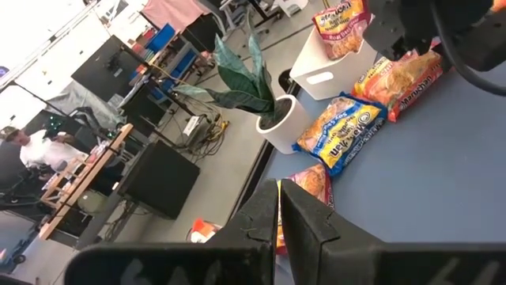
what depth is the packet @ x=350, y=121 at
41.0 centimeters from the camera.
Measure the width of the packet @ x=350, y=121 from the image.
12.0 centimeters wide.
